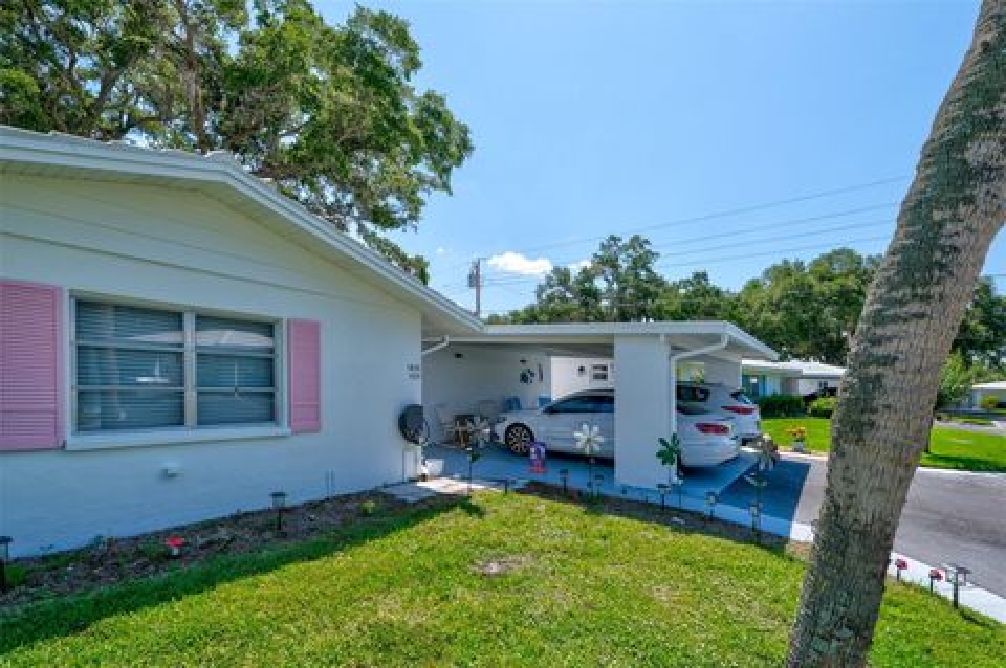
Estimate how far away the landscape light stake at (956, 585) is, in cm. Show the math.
Endpoints: (948, 564), (957, 608)
Physical span ≈ 38.6 cm
Span in pixels = √((957 − 948)² + (608 − 564)²) = 45 px
Focal length ≈ 520 px
Distance = focal length × physical span ÷ span in pixels = 520 × 38.6 ÷ 45 = 446.0 cm
